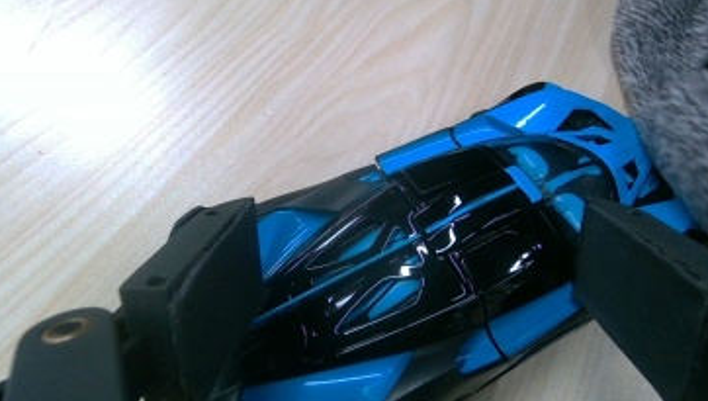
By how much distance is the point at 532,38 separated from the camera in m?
0.186

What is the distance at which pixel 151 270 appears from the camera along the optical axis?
2.66 inches

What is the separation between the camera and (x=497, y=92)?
16.9 centimetres

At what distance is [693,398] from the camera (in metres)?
0.060

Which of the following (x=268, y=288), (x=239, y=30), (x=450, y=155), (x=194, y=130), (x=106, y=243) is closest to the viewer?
(x=268, y=288)

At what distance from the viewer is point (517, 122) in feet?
0.419

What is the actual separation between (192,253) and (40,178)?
0.425 ft

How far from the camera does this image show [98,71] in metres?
0.192

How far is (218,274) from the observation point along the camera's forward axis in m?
0.074

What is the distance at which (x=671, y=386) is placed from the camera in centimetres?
6.3

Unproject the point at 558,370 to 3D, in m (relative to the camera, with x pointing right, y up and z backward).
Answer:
(0.056, -0.047, -0.114)

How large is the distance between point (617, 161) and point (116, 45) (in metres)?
0.213

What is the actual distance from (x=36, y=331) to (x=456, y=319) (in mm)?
77

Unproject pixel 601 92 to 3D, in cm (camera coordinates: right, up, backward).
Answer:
(10.0, 4.4, -16.5)

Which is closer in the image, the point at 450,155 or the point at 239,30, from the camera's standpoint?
the point at 450,155

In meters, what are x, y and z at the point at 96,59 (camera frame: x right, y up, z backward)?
(-0.116, 0.064, -0.197)

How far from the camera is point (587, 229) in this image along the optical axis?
82 mm

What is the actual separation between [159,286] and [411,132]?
11.7 centimetres

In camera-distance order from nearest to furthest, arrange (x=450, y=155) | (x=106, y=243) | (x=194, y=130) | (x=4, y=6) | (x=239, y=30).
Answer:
(x=450, y=155), (x=106, y=243), (x=194, y=130), (x=239, y=30), (x=4, y=6)

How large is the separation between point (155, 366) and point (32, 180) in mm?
136

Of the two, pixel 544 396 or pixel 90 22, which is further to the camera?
pixel 90 22

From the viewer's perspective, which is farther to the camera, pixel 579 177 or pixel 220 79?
pixel 220 79

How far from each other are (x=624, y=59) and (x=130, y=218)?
19.9 centimetres
